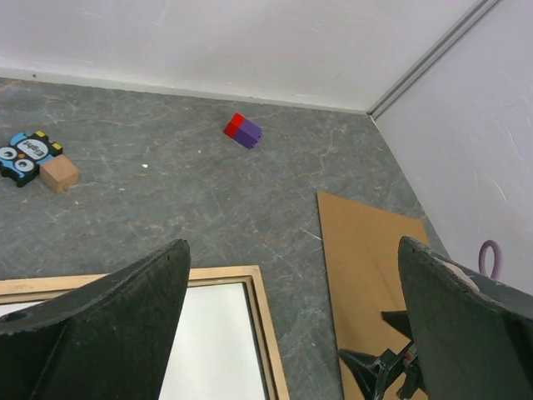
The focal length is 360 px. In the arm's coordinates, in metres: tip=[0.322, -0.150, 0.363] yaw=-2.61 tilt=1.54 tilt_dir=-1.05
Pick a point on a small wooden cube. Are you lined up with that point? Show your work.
Small wooden cube: pixel (57, 171)
Where the gripper would land if lowered straight down: (131, 388)
Gap right in the picture ≈ -0.152 m
Gap up in the picture ≈ 0.218 m
Picture right, in the arm's axes = (cos(yaw), sin(yaw)) = (cos(-2.61), sin(-2.61)) = (-0.862, -0.507)
Picture up, in the arm's axes = (-sin(yaw), cos(yaw)) = (0.507, -0.862)
Move = gap right × picture right + gap up × picture up = -0.152 × (-0.862, -0.507) + 0.218 × (0.507, -0.862) = (0.242, -0.111) m
New position = tip + move = (0.322, -0.150) + (0.242, -0.111) = (0.564, -0.261) m
Distance to move = √(0.242² + (-0.111)²) = 0.266 m
Lined up (within 0.02 m)? 0.266 ≥ 0.02, so no
